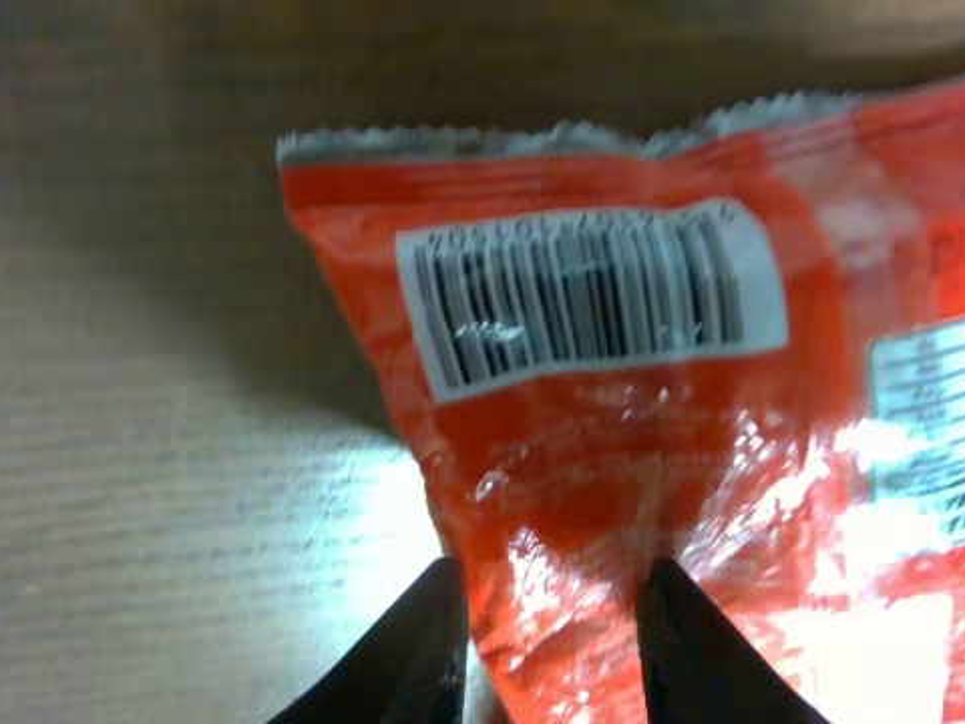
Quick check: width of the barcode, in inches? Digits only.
0.8
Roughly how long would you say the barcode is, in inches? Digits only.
1.8
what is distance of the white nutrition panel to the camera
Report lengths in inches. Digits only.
3.4
